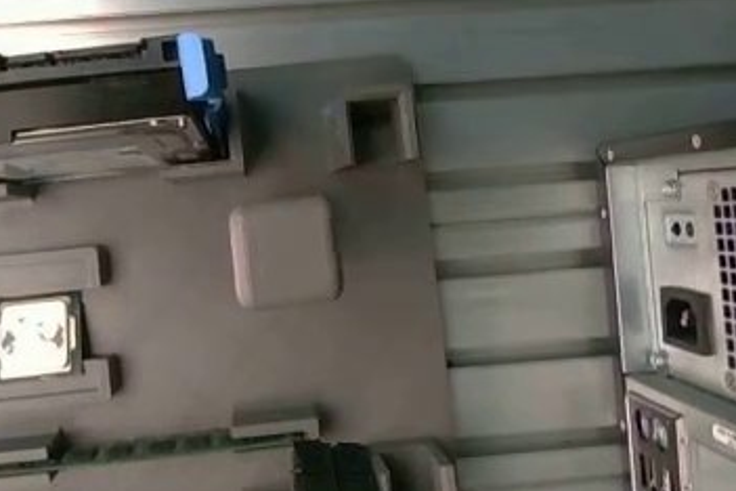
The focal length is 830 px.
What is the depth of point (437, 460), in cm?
32.9
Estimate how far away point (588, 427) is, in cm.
36.5
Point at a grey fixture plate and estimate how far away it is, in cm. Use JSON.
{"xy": [382, 280], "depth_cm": 36.2}
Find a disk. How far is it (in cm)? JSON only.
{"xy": [7, 116], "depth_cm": 21.5}
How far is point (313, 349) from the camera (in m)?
0.360
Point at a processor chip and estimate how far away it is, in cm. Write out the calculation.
Location: (36, 332)
Opposite edges: (34, 298), (42, 377)
Apparent size = sqrt((42 - 34)^2 + (377 - 298)^2) = 79 px
Actual size: about 3.3 cm
Depth = focal length * actual size / apparent size = 830 * 3.3 / 79 = 34.7 cm
